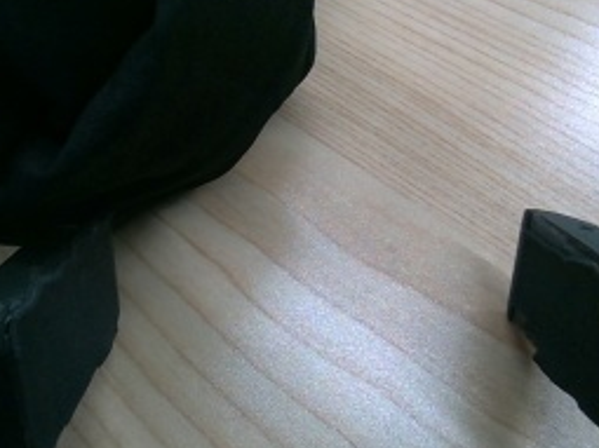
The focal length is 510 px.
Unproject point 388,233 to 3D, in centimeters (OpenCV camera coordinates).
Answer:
(1.9, 0.2, 11.3)

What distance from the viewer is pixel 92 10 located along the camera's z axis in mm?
60

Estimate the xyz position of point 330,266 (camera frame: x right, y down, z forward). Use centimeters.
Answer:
(0.6, 0.9, 10.9)

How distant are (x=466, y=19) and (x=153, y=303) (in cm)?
11.5

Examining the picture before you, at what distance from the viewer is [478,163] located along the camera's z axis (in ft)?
0.402

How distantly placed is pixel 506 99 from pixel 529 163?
2.0cm

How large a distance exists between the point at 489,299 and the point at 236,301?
0.052 m

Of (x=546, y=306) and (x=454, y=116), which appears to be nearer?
(x=546, y=306)

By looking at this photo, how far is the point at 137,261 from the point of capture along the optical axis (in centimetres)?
10.7

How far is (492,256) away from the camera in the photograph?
11.1 centimetres

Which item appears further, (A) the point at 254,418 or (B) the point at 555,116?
(B) the point at 555,116

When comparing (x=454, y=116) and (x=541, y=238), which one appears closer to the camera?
(x=541, y=238)

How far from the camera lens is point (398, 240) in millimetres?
112

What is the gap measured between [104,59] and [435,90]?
0.092 meters

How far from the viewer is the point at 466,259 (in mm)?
111

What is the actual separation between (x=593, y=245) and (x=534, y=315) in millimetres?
16

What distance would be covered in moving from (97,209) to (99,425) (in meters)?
0.041

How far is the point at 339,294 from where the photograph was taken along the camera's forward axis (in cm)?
10.6

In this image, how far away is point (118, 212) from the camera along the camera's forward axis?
0.109 meters

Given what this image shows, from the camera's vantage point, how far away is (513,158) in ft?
0.406

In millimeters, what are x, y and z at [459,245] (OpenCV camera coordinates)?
(34, 4, 112)
